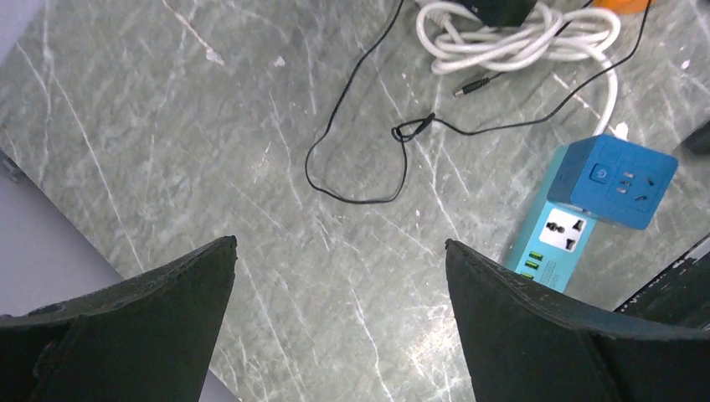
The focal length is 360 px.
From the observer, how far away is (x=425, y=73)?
0.374 m

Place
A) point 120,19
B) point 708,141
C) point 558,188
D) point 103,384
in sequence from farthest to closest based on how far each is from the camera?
point 120,19 > point 708,141 > point 558,188 > point 103,384

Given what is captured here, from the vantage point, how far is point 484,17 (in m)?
0.311

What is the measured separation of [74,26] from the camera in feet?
1.406

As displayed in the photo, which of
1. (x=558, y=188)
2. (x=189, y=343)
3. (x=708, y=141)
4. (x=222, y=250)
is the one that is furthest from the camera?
(x=708, y=141)

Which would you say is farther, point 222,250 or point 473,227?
point 473,227

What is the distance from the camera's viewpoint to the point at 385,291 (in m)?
0.397

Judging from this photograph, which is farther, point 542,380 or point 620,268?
point 620,268

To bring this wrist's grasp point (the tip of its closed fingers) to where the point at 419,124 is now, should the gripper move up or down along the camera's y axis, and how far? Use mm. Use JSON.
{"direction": "up", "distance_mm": 100}

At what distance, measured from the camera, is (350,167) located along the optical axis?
1.288ft

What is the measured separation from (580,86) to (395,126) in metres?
0.173

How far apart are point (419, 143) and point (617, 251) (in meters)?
0.227

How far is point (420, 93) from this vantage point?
376 mm

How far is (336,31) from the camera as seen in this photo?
0.384 metres

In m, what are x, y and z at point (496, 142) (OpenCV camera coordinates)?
(0.145, -0.062, 0.369)

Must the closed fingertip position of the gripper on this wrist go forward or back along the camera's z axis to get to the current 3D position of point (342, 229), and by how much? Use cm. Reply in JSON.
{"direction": "forward", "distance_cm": 25.0}

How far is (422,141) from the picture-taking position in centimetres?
37.9

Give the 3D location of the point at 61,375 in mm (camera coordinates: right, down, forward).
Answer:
(-51, 30, 62)

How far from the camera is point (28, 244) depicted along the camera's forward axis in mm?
414

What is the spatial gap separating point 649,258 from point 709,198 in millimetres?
77

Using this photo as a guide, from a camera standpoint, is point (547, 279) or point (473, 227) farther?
point (473, 227)

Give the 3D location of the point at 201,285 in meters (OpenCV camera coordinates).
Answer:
(-0.049, 0.027, 0.117)

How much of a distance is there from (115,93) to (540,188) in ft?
1.614

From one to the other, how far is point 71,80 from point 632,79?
62.1 centimetres

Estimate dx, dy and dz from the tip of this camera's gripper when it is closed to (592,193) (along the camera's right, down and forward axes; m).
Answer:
(0.190, -0.025, 0.127)

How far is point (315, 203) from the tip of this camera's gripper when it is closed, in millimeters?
255

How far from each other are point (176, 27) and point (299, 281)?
12.73 inches
